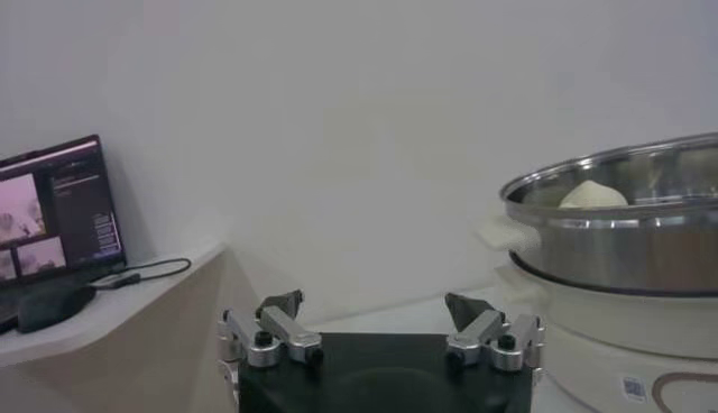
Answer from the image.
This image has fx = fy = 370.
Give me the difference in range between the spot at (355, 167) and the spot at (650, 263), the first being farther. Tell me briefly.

0.400 m more distance.

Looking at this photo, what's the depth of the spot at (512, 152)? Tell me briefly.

Somewhere near 0.661 m.

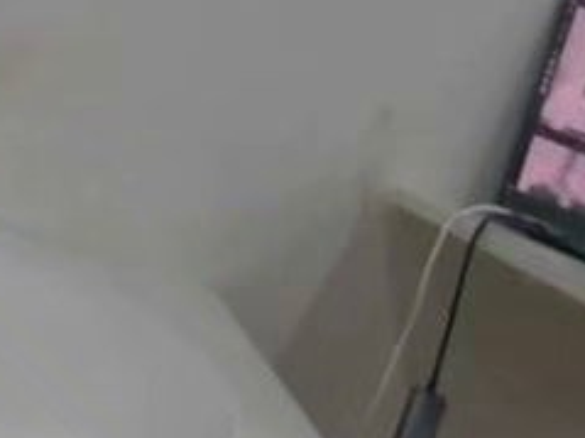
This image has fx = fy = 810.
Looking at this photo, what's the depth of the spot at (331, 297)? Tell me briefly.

Somewhere near 0.857 m.

